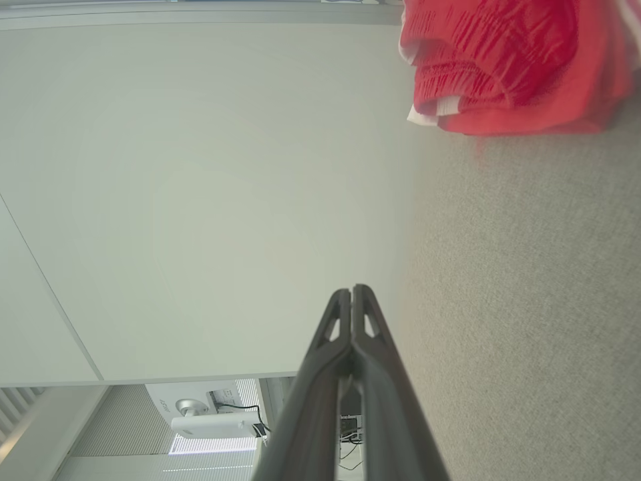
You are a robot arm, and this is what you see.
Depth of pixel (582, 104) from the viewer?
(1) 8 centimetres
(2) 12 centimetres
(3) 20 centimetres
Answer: 2
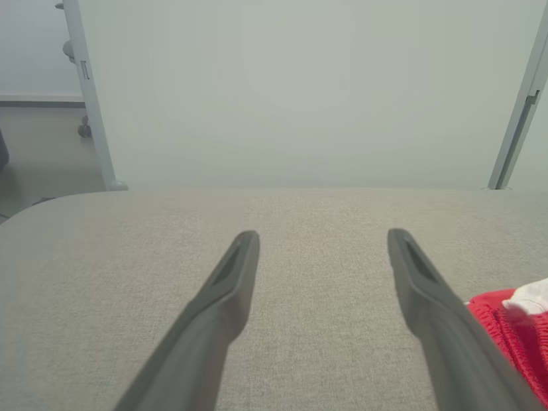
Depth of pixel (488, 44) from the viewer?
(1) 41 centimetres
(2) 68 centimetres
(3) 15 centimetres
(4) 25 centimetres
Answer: 2
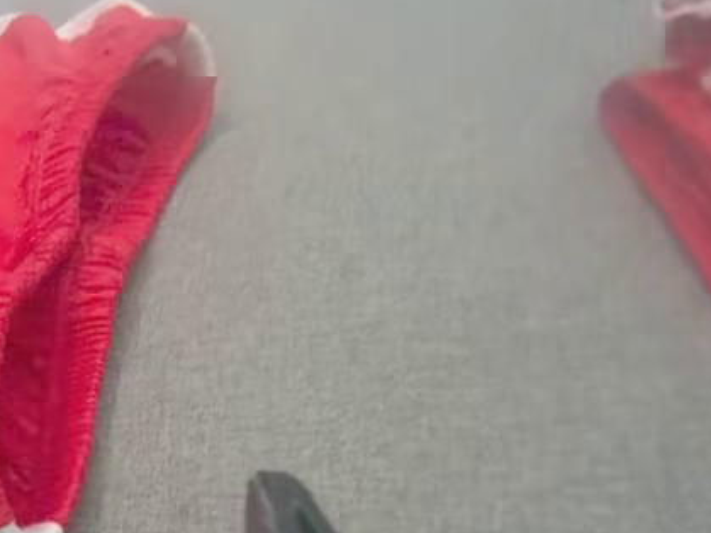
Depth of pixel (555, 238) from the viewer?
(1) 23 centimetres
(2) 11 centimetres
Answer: 1
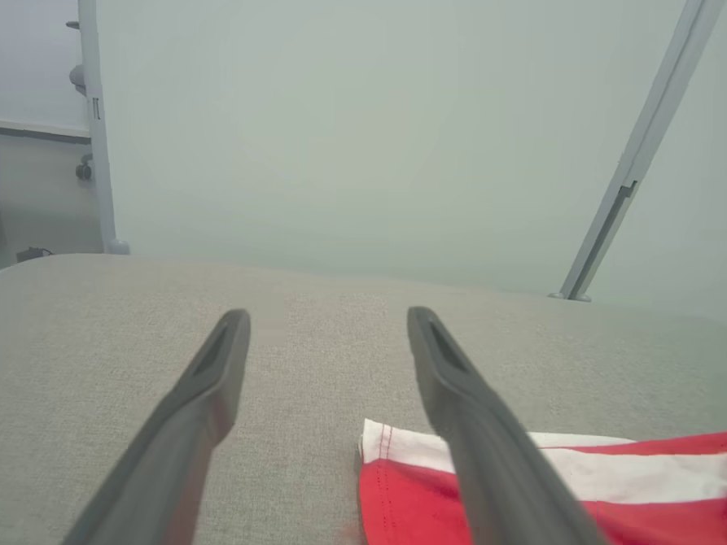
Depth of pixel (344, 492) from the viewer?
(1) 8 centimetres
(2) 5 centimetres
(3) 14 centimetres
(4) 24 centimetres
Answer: 4
